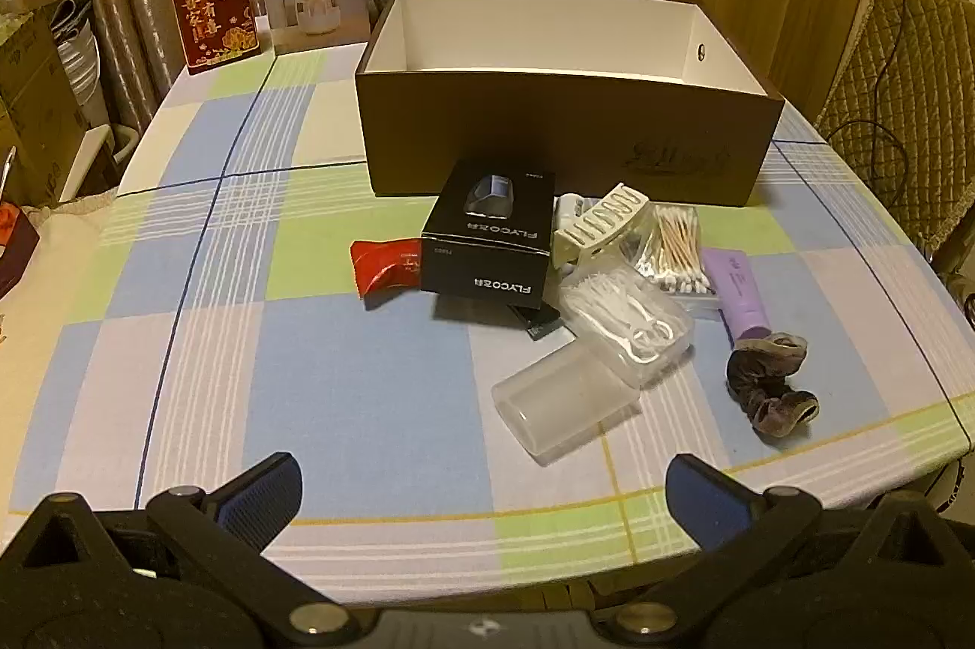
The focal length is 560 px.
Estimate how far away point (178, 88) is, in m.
0.617
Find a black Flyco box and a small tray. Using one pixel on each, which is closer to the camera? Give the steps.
Black Flyco box: pixel (484, 243), depth ~ 33.4 cm
Small tray: pixel (5, 270), depth ~ 75.2 cm
Compare the depths: 33.4 < 75.2
Answer: black Flyco box
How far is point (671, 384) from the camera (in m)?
0.350
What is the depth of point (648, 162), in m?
0.437
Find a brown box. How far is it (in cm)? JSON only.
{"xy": [597, 84], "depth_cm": 38.1}
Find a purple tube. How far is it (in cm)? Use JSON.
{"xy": [726, 266], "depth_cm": 39.6}
